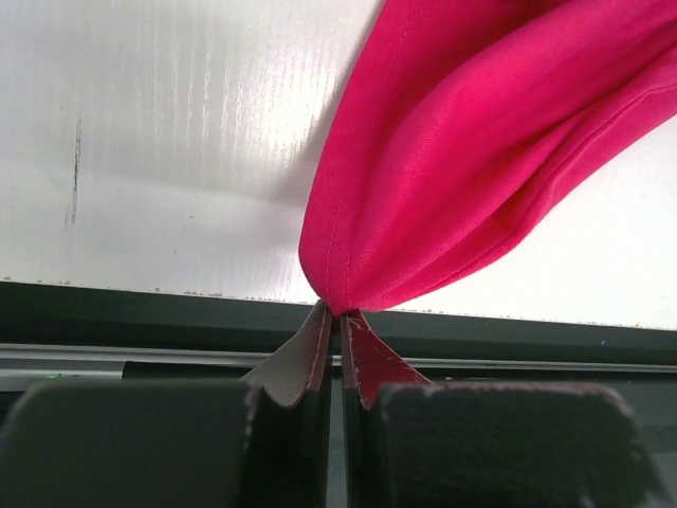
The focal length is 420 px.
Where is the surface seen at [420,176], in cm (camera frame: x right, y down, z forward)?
(3.1, -3.3, 16.4)

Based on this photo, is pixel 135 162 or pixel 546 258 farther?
pixel 546 258

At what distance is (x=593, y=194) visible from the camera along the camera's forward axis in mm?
216

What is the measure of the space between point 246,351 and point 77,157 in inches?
4.29

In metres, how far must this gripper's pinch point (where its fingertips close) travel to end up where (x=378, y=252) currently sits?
0.029

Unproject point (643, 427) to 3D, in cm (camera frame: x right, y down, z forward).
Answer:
(22.0, 12.1, 29.8)

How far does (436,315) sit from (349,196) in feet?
0.297

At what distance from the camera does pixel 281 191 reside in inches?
6.78

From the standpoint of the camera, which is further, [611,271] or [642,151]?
[611,271]

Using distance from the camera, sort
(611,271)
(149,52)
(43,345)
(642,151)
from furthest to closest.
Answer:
(611,271) > (642,151) > (43,345) > (149,52)

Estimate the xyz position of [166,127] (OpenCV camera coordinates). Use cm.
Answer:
(-6.5, -4.9, 15.3)

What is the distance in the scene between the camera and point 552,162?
0.185 metres

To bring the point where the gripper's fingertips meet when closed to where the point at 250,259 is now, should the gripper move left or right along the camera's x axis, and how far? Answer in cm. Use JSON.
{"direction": "left", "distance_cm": 3.8}

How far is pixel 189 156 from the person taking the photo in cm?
15.8

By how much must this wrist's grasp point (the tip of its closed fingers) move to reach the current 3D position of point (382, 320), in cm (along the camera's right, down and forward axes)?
(2.3, 1.3, 6.1)

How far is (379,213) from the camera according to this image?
15.9 cm

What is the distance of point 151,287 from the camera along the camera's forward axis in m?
0.173

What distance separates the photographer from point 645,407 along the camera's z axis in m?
0.290

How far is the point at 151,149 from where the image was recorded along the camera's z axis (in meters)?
0.154

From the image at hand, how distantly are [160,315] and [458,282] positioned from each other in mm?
143

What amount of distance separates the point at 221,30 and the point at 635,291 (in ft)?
0.870

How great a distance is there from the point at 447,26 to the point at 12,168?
169 millimetres

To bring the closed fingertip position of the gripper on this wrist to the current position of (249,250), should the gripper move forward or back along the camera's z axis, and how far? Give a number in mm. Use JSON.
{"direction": "forward", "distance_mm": 28}

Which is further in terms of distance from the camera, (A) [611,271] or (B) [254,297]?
(A) [611,271]

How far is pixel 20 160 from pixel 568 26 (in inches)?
8.40

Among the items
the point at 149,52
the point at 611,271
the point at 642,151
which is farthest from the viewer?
the point at 611,271

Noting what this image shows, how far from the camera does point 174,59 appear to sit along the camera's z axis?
5.74 inches
